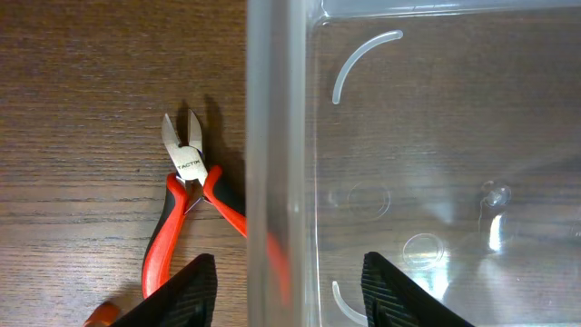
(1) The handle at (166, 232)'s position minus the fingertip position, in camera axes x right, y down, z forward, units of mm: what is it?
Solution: (-57, -2, 41)
